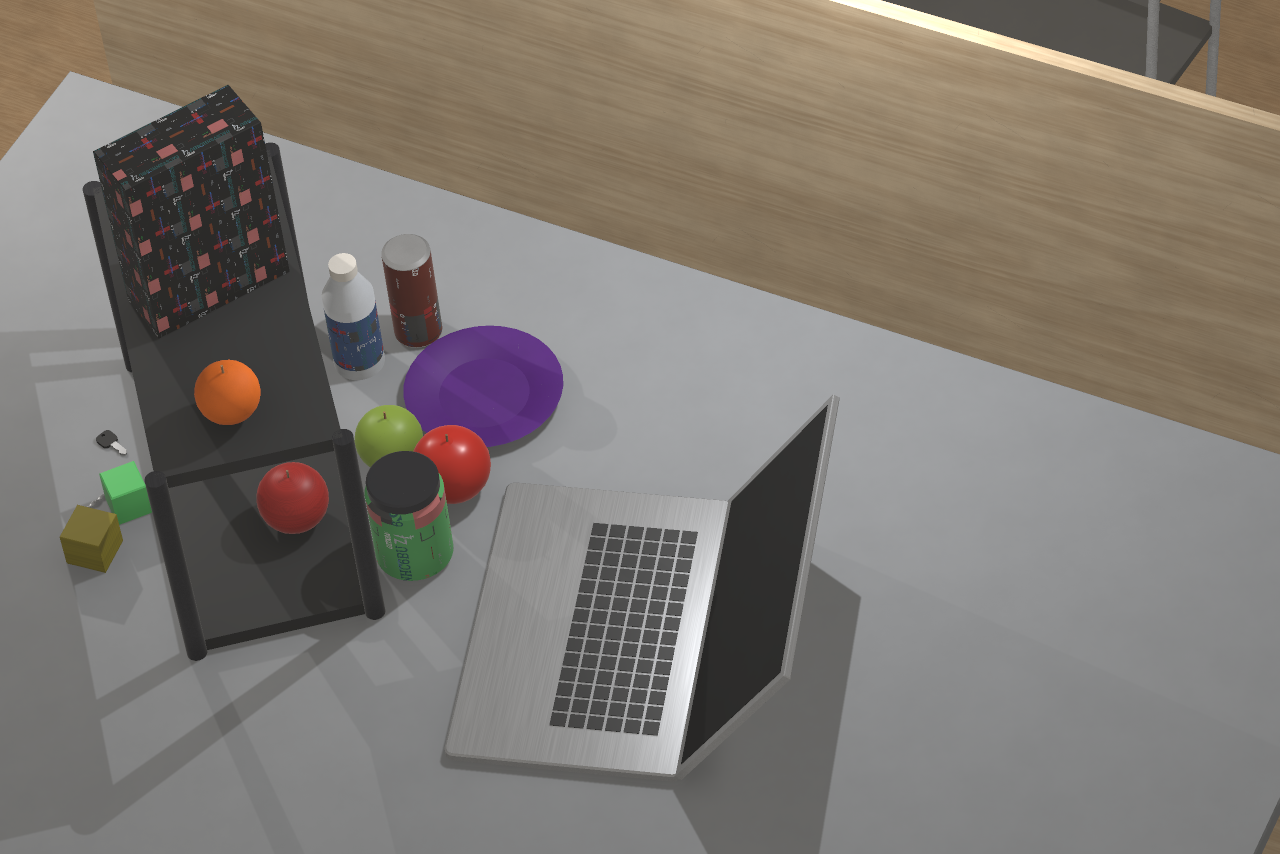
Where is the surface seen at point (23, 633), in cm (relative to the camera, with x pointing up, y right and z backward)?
(-21.5, -64.2, -437.9)

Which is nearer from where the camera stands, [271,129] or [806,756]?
[806,756]

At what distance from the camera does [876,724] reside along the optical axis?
423.2 cm

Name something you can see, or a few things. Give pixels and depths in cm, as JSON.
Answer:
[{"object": "bottle", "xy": [352, 320], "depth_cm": 450.1}, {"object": "can", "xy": [412, 290], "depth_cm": 452.3}]

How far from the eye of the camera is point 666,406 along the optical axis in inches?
178.01

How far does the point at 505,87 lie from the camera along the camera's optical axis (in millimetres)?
4703

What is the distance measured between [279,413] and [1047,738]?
832mm

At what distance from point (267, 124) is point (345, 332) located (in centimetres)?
52.7

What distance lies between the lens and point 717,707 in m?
4.165

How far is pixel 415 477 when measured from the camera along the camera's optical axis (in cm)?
431.8

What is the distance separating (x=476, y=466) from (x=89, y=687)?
0.463 m

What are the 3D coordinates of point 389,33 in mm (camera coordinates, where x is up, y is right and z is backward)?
(442, -282, -4727)

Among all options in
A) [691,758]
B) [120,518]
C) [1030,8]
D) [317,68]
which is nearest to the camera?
[691,758]

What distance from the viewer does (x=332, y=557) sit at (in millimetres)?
4395

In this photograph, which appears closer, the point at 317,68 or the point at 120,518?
the point at 120,518

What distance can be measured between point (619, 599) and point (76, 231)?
83.8 centimetres

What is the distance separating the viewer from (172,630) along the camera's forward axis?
14.333ft

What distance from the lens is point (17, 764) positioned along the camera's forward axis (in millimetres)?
4271
